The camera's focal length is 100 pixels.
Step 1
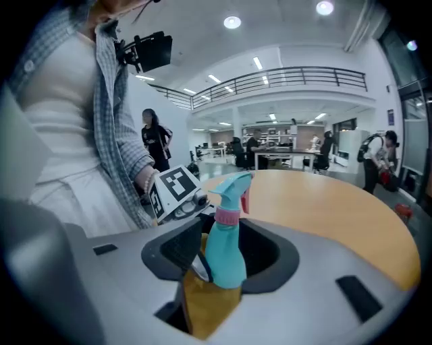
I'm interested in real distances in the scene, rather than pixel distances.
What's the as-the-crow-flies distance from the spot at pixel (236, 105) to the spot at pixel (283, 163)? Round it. The Euclidean distance from the spot at pixel (236, 105) to the spot at pixel (283, 163) measures 2.8 m.
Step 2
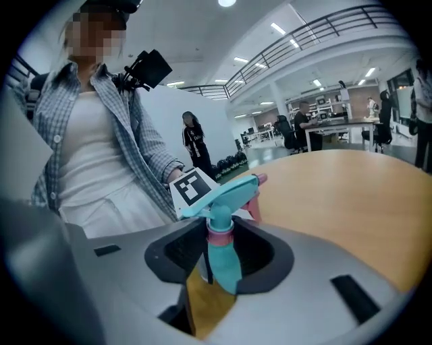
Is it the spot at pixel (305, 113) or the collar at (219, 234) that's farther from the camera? When the spot at pixel (305, 113) and the collar at (219, 234) are compared by camera distance, the farther is the spot at pixel (305, 113).
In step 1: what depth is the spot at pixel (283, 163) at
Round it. The camera sees the spot at pixel (283, 163) at a depth of 3.1 m.
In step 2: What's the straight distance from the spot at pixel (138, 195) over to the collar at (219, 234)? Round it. Straight-line distance, the spot at pixel (138, 195) to the collar at (219, 234): 0.2 m.
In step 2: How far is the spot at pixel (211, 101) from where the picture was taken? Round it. Relative to the camera, the spot at pixel (211, 101) sits at a depth of 2.6 m.
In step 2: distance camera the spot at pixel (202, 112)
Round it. The spot at pixel (202, 112) lies at roughly 2.4 m from the camera.
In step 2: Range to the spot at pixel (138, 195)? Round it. The estimated depth of the spot at pixel (138, 195) from the camera is 0.2 m.
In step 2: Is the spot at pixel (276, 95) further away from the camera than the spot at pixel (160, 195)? yes
